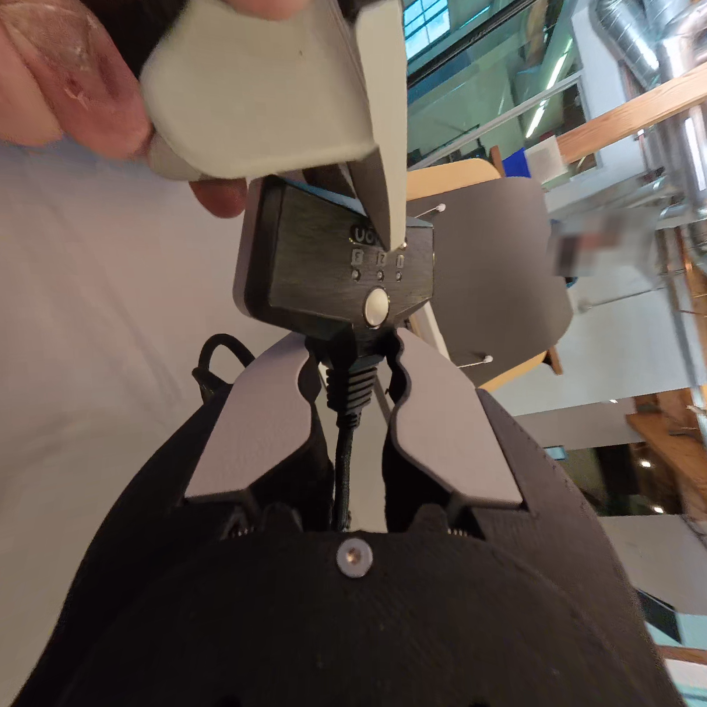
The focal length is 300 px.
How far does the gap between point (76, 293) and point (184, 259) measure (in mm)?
104

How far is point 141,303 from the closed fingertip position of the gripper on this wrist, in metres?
0.205

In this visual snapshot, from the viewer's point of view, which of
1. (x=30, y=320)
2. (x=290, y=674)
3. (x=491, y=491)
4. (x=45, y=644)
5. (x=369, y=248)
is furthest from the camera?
(x=30, y=320)

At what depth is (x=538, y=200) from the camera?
1.797ft

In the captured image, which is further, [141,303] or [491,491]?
[141,303]

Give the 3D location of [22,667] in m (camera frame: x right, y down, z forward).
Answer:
(-0.162, 0.154, 0.145)

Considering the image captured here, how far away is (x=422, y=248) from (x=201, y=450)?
0.115 metres

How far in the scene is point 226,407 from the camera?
0.270ft

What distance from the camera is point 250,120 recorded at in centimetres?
6.4

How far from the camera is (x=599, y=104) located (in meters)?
2.947

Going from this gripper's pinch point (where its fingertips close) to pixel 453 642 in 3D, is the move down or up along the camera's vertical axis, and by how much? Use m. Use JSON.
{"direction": "down", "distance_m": 0.050}

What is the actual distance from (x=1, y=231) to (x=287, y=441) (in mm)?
248

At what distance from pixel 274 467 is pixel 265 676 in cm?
3.4

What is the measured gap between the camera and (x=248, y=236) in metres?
0.083

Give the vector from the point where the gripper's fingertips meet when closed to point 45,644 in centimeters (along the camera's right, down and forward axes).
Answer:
(-15.9, 16.0, 1.0)

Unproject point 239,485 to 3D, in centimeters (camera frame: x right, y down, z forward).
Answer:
(-2.4, 2.8, 6.4)

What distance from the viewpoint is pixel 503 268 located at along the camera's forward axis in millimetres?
472

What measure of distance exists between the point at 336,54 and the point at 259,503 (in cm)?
10.0

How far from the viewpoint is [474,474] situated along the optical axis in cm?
6.7

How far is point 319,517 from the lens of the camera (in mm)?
264

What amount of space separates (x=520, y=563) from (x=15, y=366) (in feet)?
0.843

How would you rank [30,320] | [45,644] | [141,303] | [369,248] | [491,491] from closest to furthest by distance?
[491,491] → [369,248] → [45,644] → [30,320] → [141,303]

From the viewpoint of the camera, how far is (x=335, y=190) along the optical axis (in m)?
0.115

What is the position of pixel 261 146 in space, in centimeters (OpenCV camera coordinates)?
(-2.0, -4.6, 6.6)

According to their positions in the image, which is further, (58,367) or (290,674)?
(58,367)

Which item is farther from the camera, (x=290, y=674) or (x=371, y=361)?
(x=371, y=361)

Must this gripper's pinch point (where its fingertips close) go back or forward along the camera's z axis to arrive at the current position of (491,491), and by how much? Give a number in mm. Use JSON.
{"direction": "back", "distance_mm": 80}
